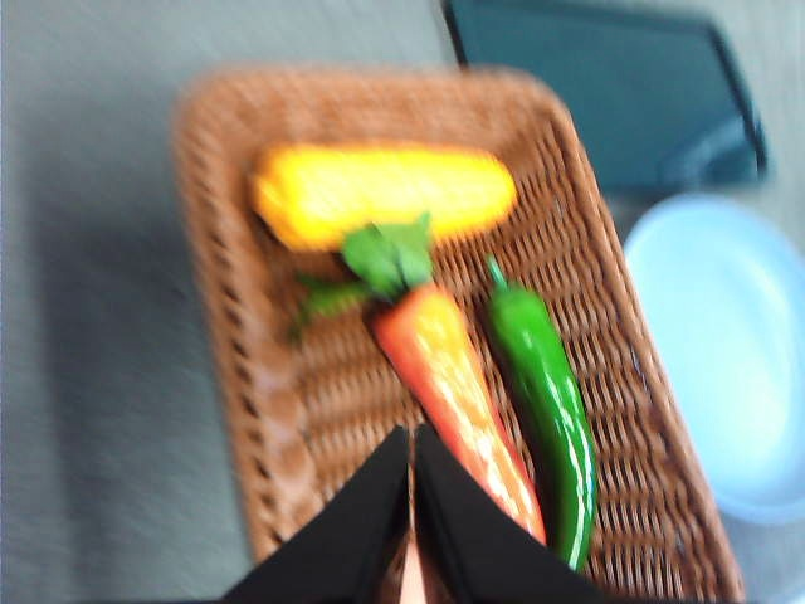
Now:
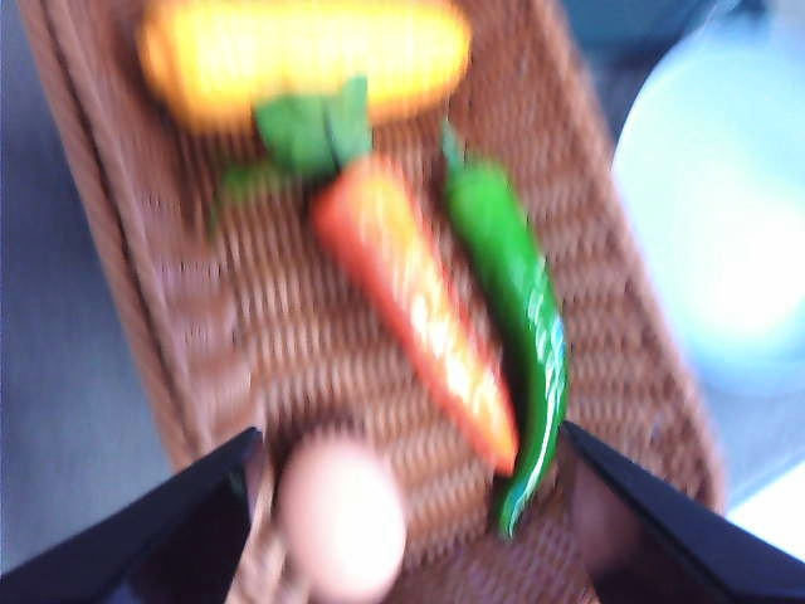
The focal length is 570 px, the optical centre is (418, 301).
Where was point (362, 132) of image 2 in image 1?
[425, 258]
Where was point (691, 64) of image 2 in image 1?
[700, 206]
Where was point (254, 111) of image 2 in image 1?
[344, 240]
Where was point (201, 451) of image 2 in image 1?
[282, 534]
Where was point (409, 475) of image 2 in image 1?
hidden
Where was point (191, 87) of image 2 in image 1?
[296, 220]
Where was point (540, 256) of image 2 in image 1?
[572, 369]
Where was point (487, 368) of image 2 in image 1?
[524, 474]
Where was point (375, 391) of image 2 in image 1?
hidden
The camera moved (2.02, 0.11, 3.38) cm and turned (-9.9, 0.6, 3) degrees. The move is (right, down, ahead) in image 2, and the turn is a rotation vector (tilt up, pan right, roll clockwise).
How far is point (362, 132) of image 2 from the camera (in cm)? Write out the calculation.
Same point in image 1: (425, 258)
Lens distortion: small
With the camera's turn undone = (425, 258) rotated by (9.9, -0.6, -3) degrees = (414, 157)
Parallax in x = 414 − 362 = 52 px
Pixels from centre = 414 − 418 = -4 px
Depth = (focal length × move right − pixels from centre × move ahead) ÷ parallax = (570 × 2.02 − (-4) × 3.38) ÷ 52 = (1151.4 − (-13.52)) ÷ 52 = 1164.92 ÷ 52 = 22.4 cm
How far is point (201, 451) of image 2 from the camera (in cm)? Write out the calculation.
Same point in image 1: (282, 534)
Lens distortion: small
With the camera's turn undone = (282, 534) rotated by (9.9, -0.6, -3) degrees = (292, 433)
Parallax in x = 292 − 201 = 91 px
Pixels from centre = 292 − 418 = -126 px
Depth = (focal length × move right − pixels from centre × move ahead) ÷ parallax = (570 × 2.02 − (-126) × 3.38) ÷ 91 = (1151.4 − (-425.88)) ÷ 91 = 1577.28 ÷ 91 = 17.3 cm
